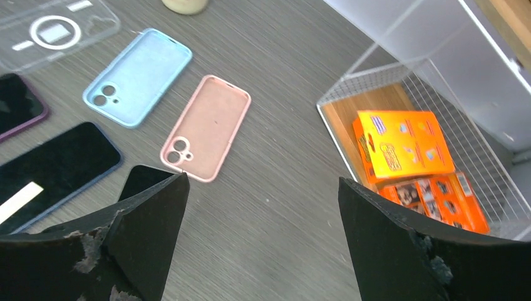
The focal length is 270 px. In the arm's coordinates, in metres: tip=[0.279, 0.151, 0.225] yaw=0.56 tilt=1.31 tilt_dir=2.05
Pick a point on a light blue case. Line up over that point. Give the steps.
Light blue case: at (124, 93)
Spot straight below the gripper: (216, 231)
Gap right in the picture: about -0.137 m
Gap up in the picture: about 0.169 m
Picture right, in the arm's axes = (cos(yaw), sin(yaw)) = (cos(0.56), sin(0.56)) = (0.847, 0.531)
Picture up, in the arm's axes = (-sin(yaw), cos(yaw)) = (-0.531, 0.847)
Move = gap right * picture right + gap up * picture up = -0.137 * (0.847, 0.531) + 0.169 * (-0.531, 0.847) = (-0.206, 0.070) m
Goal = tip + move = (0.279, 0.151) + (-0.206, 0.070) = (0.073, 0.221) m
Distance to move = sqrt((-0.206)^2 + 0.070^2) = 0.218 m
Lined up before moving (within 0.02 m)? 0.218 >= 0.02, so no
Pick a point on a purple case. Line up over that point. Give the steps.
Purple case: at (4, 135)
Spot straight below the gripper: (216, 231)
Gap right in the picture: about -0.243 m
Gap up in the picture: about 0.091 m
Picture right, in the arm's axes = (cos(yaw), sin(yaw)) = (cos(0.56), sin(0.56)) = (0.847, 0.531)
Picture up, in the arm's axes = (-sin(yaw), cos(yaw)) = (-0.531, 0.847)
Move = gap right * picture right + gap up * picture up = -0.243 * (0.847, 0.531) + 0.091 * (-0.531, 0.847) = (-0.254, -0.052) m
Goal = tip + move = (0.279, 0.151) + (-0.254, -0.052) = (0.025, 0.099) m
Distance to move = sqrt((-0.254)^2 + (-0.052)^2) = 0.259 m
Lined up before moving (within 0.02 m)? 0.259 >= 0.02, so no
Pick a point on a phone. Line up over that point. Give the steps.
Phone: at (50, 172)
Spot straight below the gripper: (216, 231)
Gap right in the picture: about -0.190 m
Gap up in the picture: about 0.053 m
Picture right, in the arm's axes = (cos(yaw), sin(yaw)) = (cos(0.56), sin(0.56)) = (0.847, 0.531)
Picture up, in the arm's axes = (-sin(yaw), cos(yaw)) = (-0.531, 0.847)
Move = gap right * picture right + gap up * picture up = -0.190 * (0.847, 0.531) + 0.053 * (-0.531, 0.847) = (-0.189, -0.056) m
Goal = tip + move = (0.279, 0.151) + (-0.189, -0.056) = (0.090, 0.095) m
Distance to move = sqrt((-0.189)^2 + (-0.056)^2) = 0.197 m
Lined up before moving (within 0.02 m)? 0.197 >= 0.02, so no
